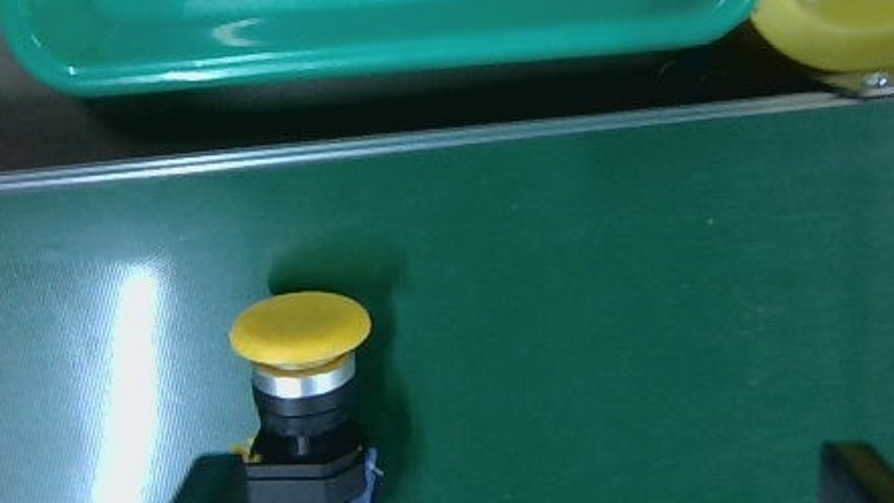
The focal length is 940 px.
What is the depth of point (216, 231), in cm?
27.5
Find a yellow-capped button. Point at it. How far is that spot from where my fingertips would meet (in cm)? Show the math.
Where the fingertips would meet: at (527, 469), depth ≈ 16.0 cm
Yellow-capped button: at (295, 332), depth ≈ 26.0 cm
Forward = object depth - fingertip depth = 26.0 - 16.0 = 10.0 cm
Right of the fingertips ≈ -5.7 cm
Down from the fingertips ≈ -0.2 cm
Straight-line distance = √(forward² + right² + down²) = √(10.0² + (-5.7)² + (-0.2)²) = 11.5 cm
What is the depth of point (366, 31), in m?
0.31
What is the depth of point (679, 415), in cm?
28.1
